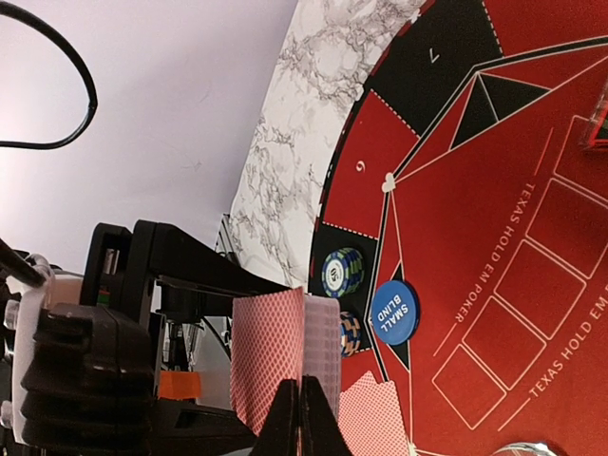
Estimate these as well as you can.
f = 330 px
If you measured from the camera, would the spot at pixel (563,112) or the spot at pixel (471,121) be closer?
For the spot at pixel (563,112) versus the spot at pixel (471,121), closer to the camera is the spot at pixel (563,112).
Compute the depth of the spot at pixel (469,304) in camera coordinates. No need to be exact.
Seen from the camera, the spot at pixel (469,304) lies at a depth of 0.18 meters.
Find the depth of the spot at pixel (150,192). No need to be exact.
The estimated depth of the spot at pixel (150,192) from the camera is 0.62 meters.
Is the spot at pixel (366,431) less than 0.39 meters from the camera? Yes or no?
Yes
the camera and the spot at pixel (15,240) more than 0.2 meters apart? Yes or no?
Yes
What depth would a depth sensor at the camera report for the spot at pixel (343,181)? No need to be exact.
Measured from the camera, the spot at pixel (343,181) is 0.31 meters away.
